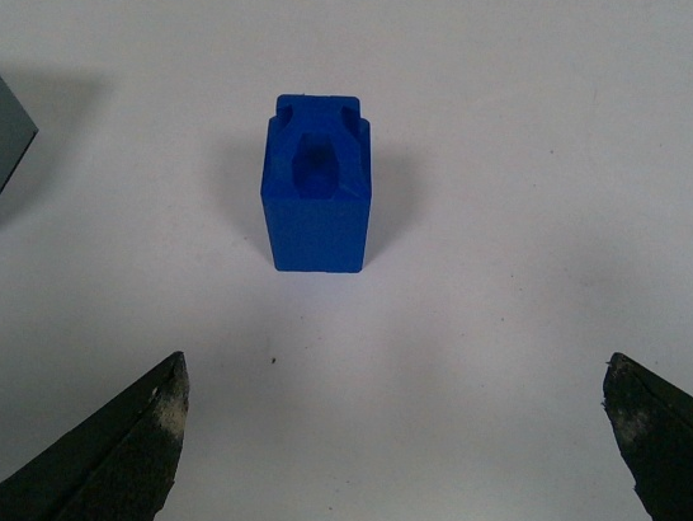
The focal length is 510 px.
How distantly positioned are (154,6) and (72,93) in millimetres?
97

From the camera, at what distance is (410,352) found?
244 mm

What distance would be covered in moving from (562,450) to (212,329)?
6.69 inches

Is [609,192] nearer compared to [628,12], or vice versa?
[609,192]

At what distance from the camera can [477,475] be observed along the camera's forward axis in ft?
0.715

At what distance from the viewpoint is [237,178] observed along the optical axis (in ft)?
0.952

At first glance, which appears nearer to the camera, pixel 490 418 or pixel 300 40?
pixel 490 418

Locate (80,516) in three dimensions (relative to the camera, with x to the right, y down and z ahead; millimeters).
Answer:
(-35, 34, 67)

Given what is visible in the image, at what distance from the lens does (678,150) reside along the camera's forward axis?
0.312 m

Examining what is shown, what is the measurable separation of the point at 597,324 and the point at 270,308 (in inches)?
6.43

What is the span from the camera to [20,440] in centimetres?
21.9

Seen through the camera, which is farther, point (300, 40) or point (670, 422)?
point (300, 40)

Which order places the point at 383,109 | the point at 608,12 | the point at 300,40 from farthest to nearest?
1. the point at 608,12
2. the point at 300,40
3. the point at 383,109

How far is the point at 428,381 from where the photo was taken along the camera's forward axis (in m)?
0.237

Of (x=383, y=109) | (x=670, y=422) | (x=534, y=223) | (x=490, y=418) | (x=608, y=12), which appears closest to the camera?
(x=670, y=422)

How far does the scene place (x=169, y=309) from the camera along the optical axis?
0.251 m

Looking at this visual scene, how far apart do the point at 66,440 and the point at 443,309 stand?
0.662 feet

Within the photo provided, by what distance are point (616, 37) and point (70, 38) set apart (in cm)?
39.1

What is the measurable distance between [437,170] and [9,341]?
24.0cm

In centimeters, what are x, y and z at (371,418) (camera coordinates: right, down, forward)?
(1.1, 7.1, 22.8)

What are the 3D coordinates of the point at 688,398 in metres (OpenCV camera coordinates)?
(0.058, 0.023, 0.085)

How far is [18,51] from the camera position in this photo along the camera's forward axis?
1.107 feet

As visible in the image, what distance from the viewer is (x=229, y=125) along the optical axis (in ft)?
1.018
